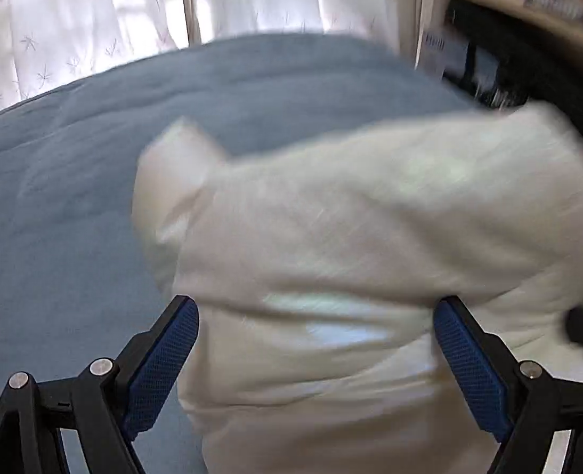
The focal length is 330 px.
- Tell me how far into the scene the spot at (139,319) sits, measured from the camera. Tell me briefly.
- Its depth is about 12.7 inches.
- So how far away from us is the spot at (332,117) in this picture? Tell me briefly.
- Approximately 22.7 inches.
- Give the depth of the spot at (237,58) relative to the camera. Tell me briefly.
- 31.4 inches from the camera.
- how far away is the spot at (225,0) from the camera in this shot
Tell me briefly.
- 35.3 inches.
